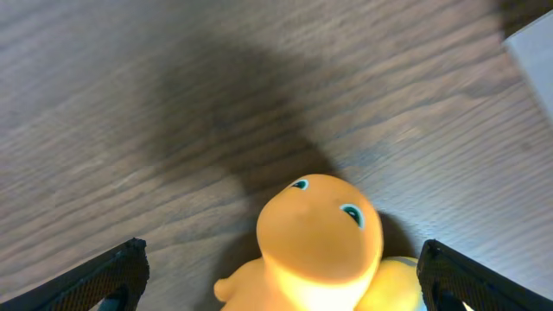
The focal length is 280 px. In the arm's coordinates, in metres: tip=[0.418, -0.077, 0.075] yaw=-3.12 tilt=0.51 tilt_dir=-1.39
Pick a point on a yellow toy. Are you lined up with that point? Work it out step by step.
Yellow toy: at (312, 275)
Spot straight below the gripper: (282, 234)
Error right in the picture ≈ 0.013 m
Error up in the picture ≈ -0.015 m
Picture right, in the arm's axes = (cos(yaw), sin(yaw)) = (cos(-3.12), sin(-3.12)) = (-1.000, -0.022)
Picture up, in the arm's axes = (-sin(yaw), cos(yaw)) = (0.022, -1.000)
Move = error right · picture right + error up · picture up = 0.013 · (-1.000, -0.022) + (-0.015) · (0.022, -1.000) = (-0.013, 0.015) m
New position = tip + move = (0.418, -0.077) + (-0.013, 0.015) = (0.405, -0.062) m
Length of the move = √((-0.013)² + 0.015²) = 0.01985 m
Lined up (within 0.02 m)? 0.01985 < 0.02, so yes
